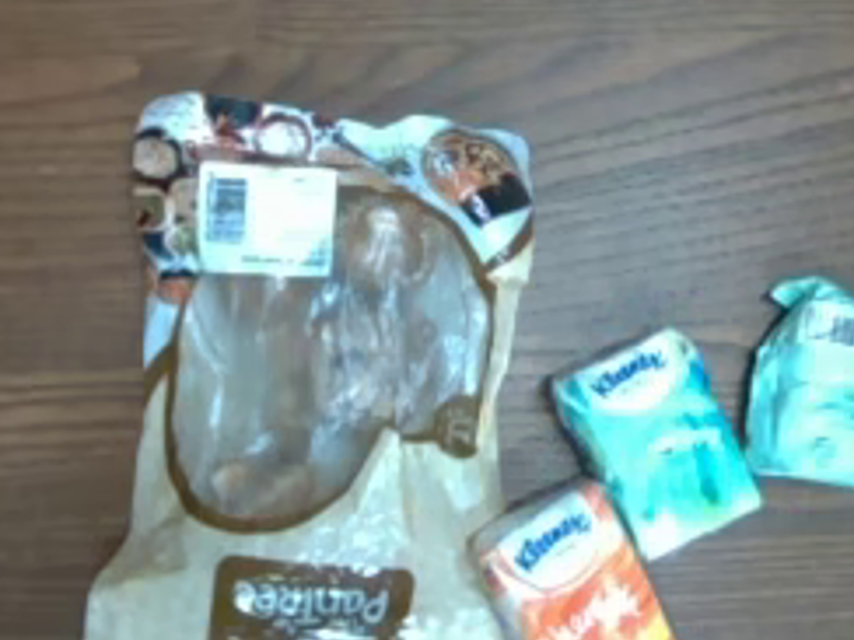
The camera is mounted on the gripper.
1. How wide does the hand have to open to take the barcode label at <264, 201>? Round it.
About 5 cm.
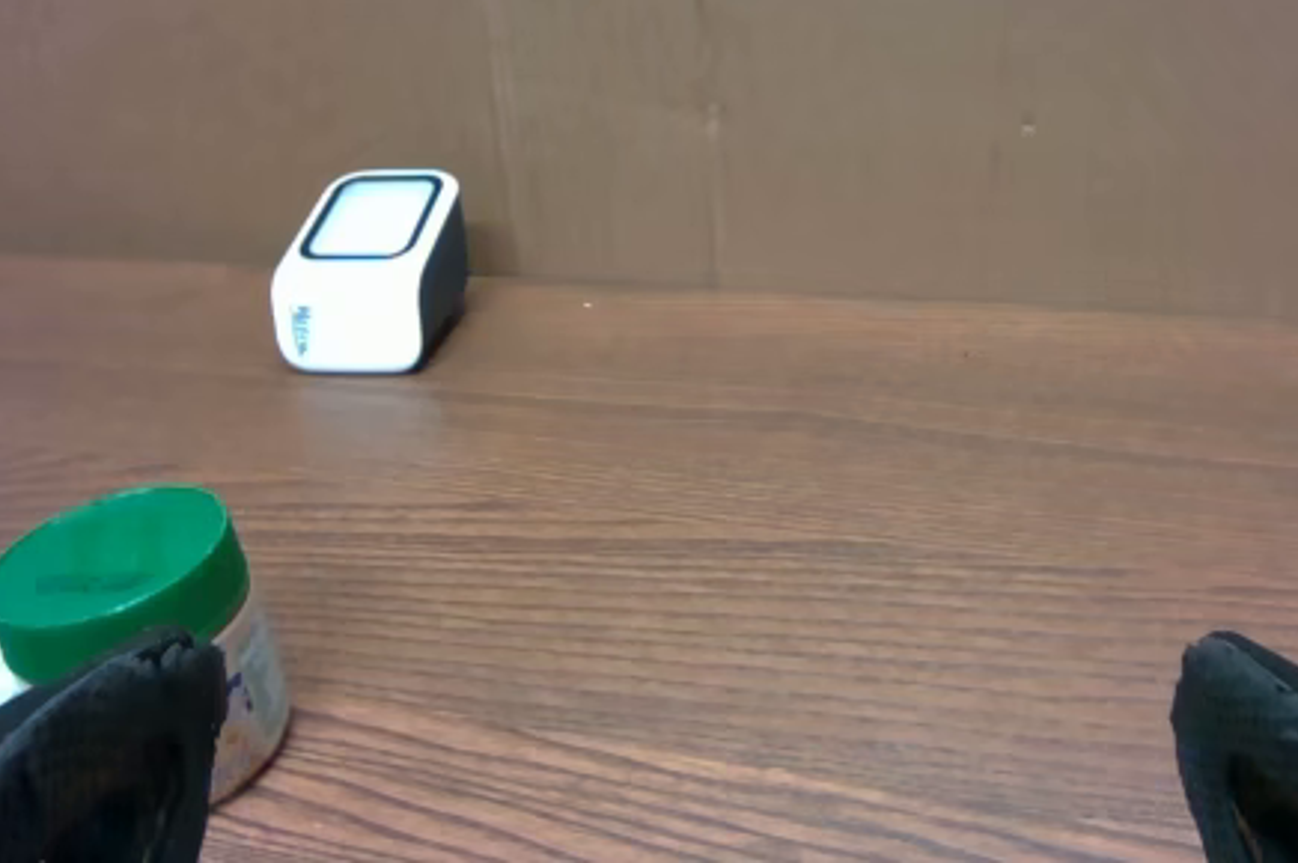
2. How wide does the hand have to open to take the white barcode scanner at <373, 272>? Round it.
About 11 cm.
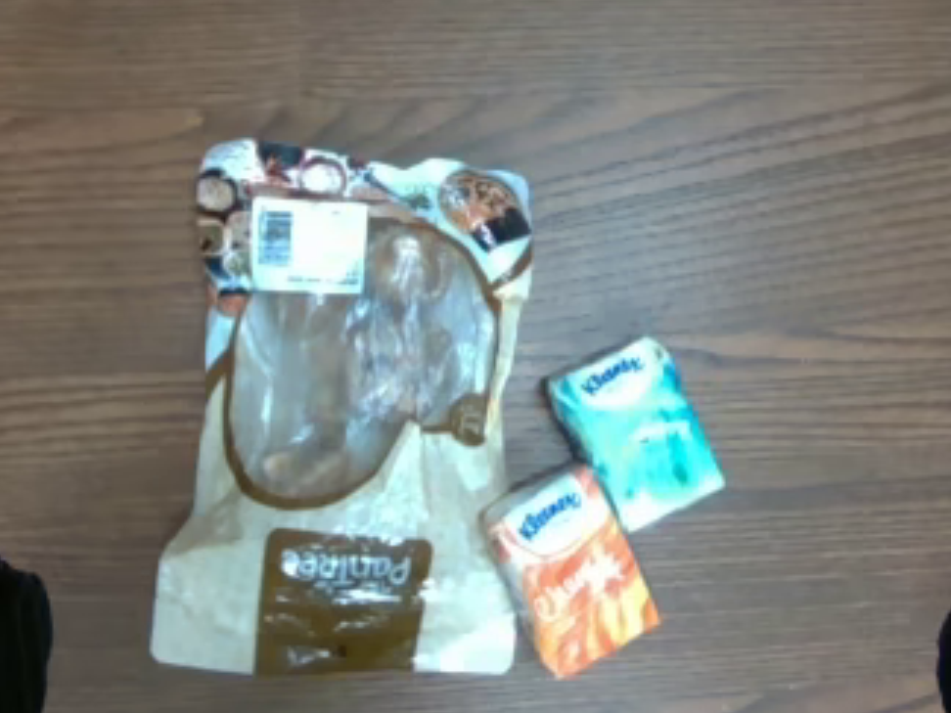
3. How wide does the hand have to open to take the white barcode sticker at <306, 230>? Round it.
About 5 cm.
